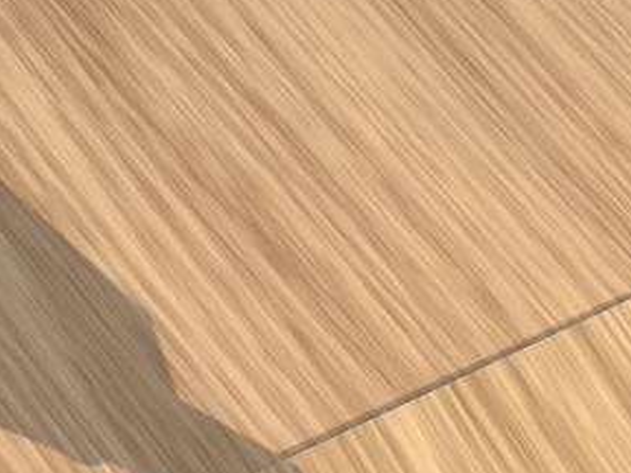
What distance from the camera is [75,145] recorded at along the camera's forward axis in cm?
21.8

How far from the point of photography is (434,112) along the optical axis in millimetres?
252

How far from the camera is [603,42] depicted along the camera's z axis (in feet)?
0.927

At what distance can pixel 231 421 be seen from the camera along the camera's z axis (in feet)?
0.646
